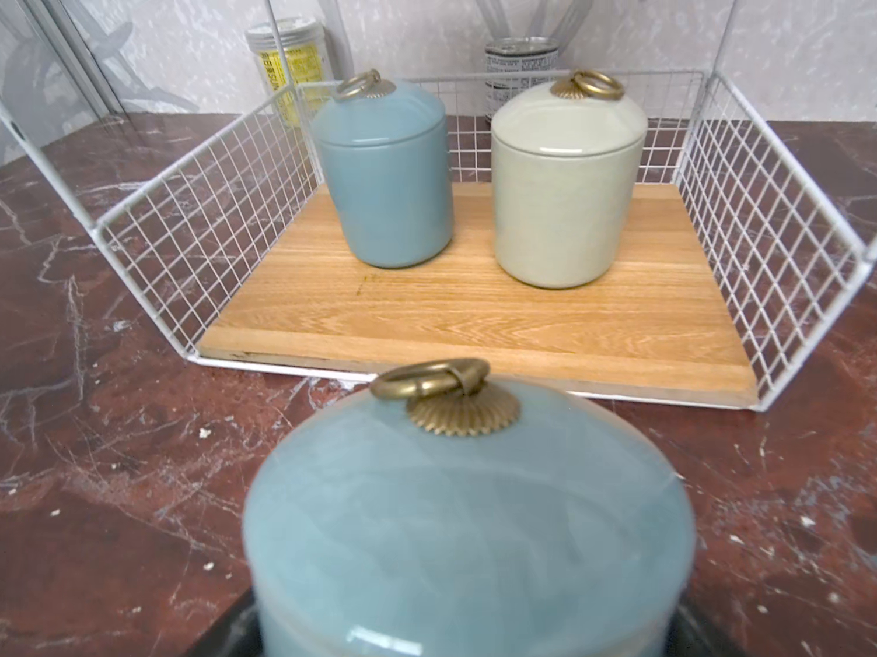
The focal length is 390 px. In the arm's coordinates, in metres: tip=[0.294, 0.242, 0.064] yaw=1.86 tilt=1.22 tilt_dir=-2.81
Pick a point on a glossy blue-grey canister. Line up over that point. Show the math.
Glossy blue-grey canister: pixel (381, 139)
Spot straight below the gripper: (480, 632)
Gap right in the image ≈ -0.039 m
Gap up in the image ≈ 0.182 m
Image right, in the arm's axes = (cos(yaw), sin(yaw)) = (cos(1.86), sin(1.86)) = (-0.285, 0.958)
Image up, in the arm's axes = (-sin(yaw), cos(yaw)) = (-0.958, -0.285)
Move = gap right × image right + gap up × image up = -0.039 × (-0.285, 0.958) + 0.182 × (-0.958, -0.285) = (-0.163, -0.089) m
Target = tip + move = (0.294, 0.242) + (-0.163, -0.089) = (0.131, 0.153) m
Distance to move = √((-0.163)² + (-0.089)²) = 0.186 m
Lined up already (within 0.02 m)? 0.186 ≥ 0.02, so no
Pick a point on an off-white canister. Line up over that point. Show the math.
Off-white canister: pixel (568, 132)
Spot straight below the gripper: (480, 632)
Gap right in the image ≈ 0.051 m
Gap up in the image ≈ 0.160 m
Image right, in the arm's axes = (cos(yaw), sin(yaw)) = (cos(1.86), sin(1.86)) = (-0.285, 0.958)
Image up, in the arm's axes = (-sin(yaw), cos(yaw)) = (-0.958, -0.285)
Move = gap right × image right + gap up × image up = 0.051 × (-0.285, 0.958) + 0.160 × (-0.958, -0.285) = (-0.168, 0.003) m
Target = tip + move = (0.294, 0.242) + (-0.168, 0.003) = (0.126, 0.245) m
Distance to move = √((-0.168)² + 0.003²) = 0.168 m
Lined up already (within 0.02 m)? 0.168 ≥ 0.02, so no
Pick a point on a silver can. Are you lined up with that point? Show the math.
Silver can: pixel (513, 54)
Spot straight below the gripper: (480, 632)
Gap right in the image ≈ 0.049 m
Gap up in the image ≈ 0.430 m
Image right, in the arm's axes = (cos(yaw), sin(yaw)) = (cos(1.86), sin(1.86)) = (-0.285, 0.958)
Image up, in the arm's axes = (-sin(yaw), cos(yaw)) = (-0.958, -0.285)
Move = gap right × image right + gap up × image up = 0.049 × (-0.285, 0.958) + 0.430 × (-0.958, -0.285) = (-0.426, -0.076) m
Target = tip + move = (0.294, 0.242) + (-0.426, -0.076) = (-0.132, 0.166) m
Distance to move = √((-0.426)² + (-0.076)²) = 0.433 m
Lined up (within 0.02 m)? 0.433 ≥ 0.02, so no
